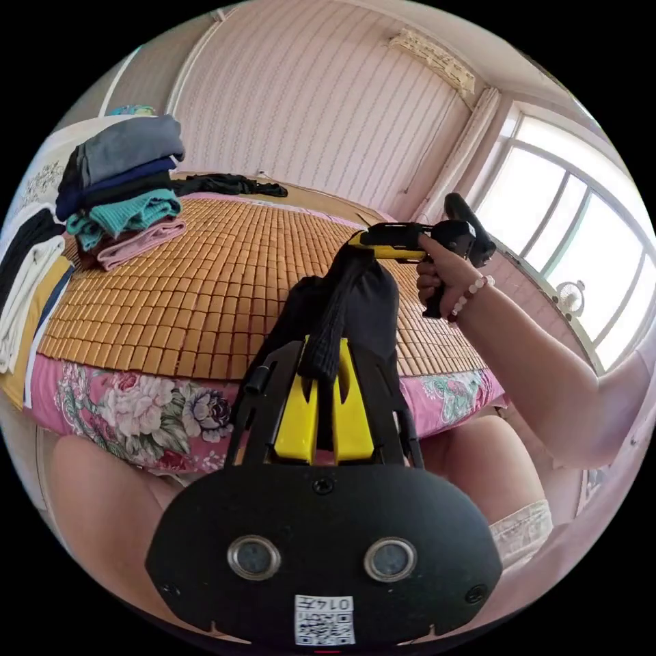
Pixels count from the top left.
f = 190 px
From this vantage point, how far off is pixel column 435, row 348?
a. 273 millimetres
b. 543 millimetres
b.

Is pixel column 434, row 324 in front of pixel column 438, row 210, as seen from the camera?
a. Yes
b. No
a.

Camera-to-pixel column 190, row 382 range?
a. 252 millimetres
b. 129 millimetres
a.

